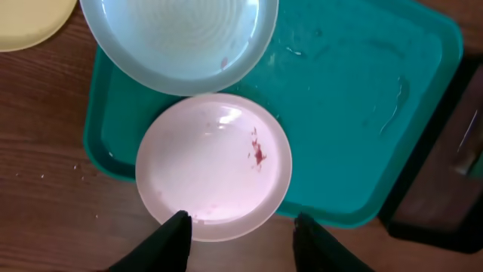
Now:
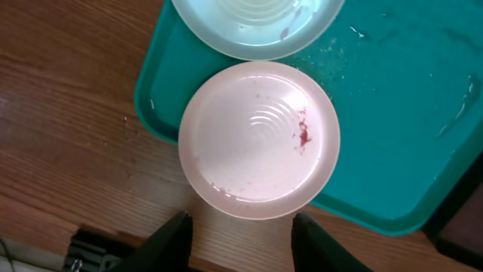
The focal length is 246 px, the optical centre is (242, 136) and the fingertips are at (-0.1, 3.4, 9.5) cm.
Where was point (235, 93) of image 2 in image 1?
[186, 125]
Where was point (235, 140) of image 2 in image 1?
[193, 168]
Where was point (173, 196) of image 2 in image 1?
[144, 229]
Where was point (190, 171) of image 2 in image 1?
[152, 205]
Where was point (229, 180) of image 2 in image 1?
[195, 206]
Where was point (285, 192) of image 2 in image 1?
[251, 207]
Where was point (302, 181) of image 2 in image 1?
[264, 195]
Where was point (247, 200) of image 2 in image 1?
[216, 222]
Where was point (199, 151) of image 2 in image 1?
[160, 185]
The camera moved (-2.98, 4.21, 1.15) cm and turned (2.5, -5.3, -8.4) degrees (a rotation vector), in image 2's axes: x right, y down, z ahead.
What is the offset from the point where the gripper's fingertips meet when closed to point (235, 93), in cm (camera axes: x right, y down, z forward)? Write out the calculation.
Match in image 1: (186, 125)
Lens distortion: small
Corrected for the turn = (186, 125) rotated by (-2.5, 5.3, 8.4) degrees = (211, 130)
Parallax in y = 130 - 93 = 37 px
Pixels from centre = 130 - 136 = -6 px
Depth = (focal length * move down - pixels from centre * move ahead) / parallax = (246 * 4.21 - (-6) * 1.15) / 37 = (1035.66 - (-6.9)) / 37 = 1042.56 / 37 = 28.2 cm
Right of the camera = (x - centre x) * depth / focal length = (235 - 242) * 28.2 / 246 = -0.8 cm
Down from the camera = (y - centre y) * depth / focal length = (93 - 136) * 28.2 / 246 = -4.9 cm
Offset = (right, down, depth) - fingertips = (-0.8, -4.9, 28.2) - (-0.1, 3.4, 9.5) = (-0.7, -8.3, 18.7) cm
If I closed now, would that point be between the fingertips? no
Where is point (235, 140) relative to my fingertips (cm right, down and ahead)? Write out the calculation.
Match in image 1: (193, 168)
Lens distortion: small
Corrected for the turn = (193, 168) rotated by (-2.5, 5.3, 8.4) degrees = (211, 173)
Parallax in y = 173 - 140 = 33 px
Pixels from centre = 173 - 136 = 37 px
Depth = (focal length * move down - pixels from centre * move ahead) / parallax = (246 * 4.21 - 37 * 1.15) / 33 = (1035.66 - 42.55) / 33 = 993.11 / 33 = 30.1 cm
Right of the camera ≈ -1.0 cm
Down from the camera ≈ 0.4 cm
Offset = (right, down, depth) - fingertips = (-1.0, 0.4, 30.1) - (-0.1, 3.4, 9.5) = (-0.9, -3.0, 20.6) cm
If I closed now, would that point be between the fingertips? no
